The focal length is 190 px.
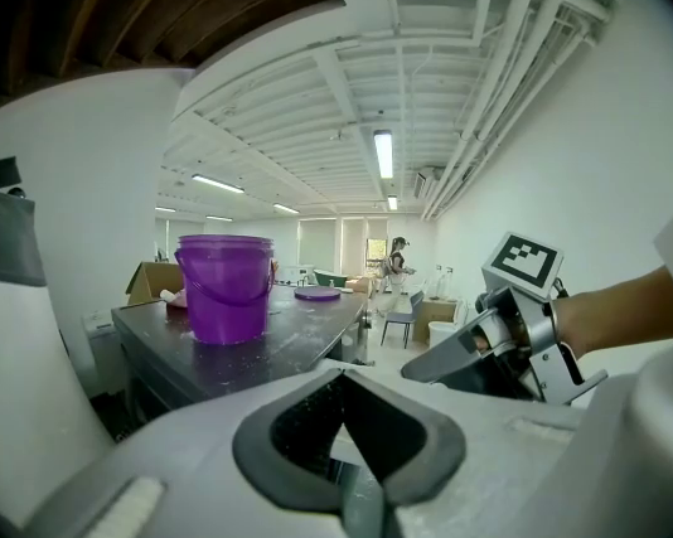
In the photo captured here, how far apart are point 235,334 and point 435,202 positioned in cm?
434.0

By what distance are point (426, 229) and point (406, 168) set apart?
1.84 metres

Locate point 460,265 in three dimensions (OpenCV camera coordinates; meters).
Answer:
(2.193, -0.080, 3.021)

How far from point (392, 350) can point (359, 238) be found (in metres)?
2.85

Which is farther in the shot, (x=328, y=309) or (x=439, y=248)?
(x=439, y=248)

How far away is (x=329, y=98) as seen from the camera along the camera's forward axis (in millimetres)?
1580

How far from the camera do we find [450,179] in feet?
8.50

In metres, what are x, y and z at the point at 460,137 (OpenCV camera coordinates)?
(1.229, -1.322, 1.493)

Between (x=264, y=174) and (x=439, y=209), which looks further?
(x=439, y=209)

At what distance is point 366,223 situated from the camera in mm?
4523

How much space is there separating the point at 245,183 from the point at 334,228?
2.32 meters

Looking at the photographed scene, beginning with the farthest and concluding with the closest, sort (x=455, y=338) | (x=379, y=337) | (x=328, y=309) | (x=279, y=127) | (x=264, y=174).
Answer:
(x=264, y=174) → (x=379, y=337) → (x=279, y=127) → (x=328, y=309) → (x=455, y=338)

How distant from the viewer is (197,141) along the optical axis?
82.63 inches

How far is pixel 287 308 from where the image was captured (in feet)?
1.56

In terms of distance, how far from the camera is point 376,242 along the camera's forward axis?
14.841 feet

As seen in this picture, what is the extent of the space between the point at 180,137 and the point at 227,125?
785 mm

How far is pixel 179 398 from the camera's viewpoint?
0.569ft

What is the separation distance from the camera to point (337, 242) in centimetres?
457.9

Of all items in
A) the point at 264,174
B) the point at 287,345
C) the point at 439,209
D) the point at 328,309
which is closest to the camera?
the point at 287,345

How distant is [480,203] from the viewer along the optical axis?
7.352 ft

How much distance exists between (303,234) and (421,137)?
3307mm

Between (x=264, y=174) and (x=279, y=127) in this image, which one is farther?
(x=264, y=174)

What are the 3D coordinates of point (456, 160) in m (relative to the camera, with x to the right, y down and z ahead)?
(1.443, -1.322, 1.906)
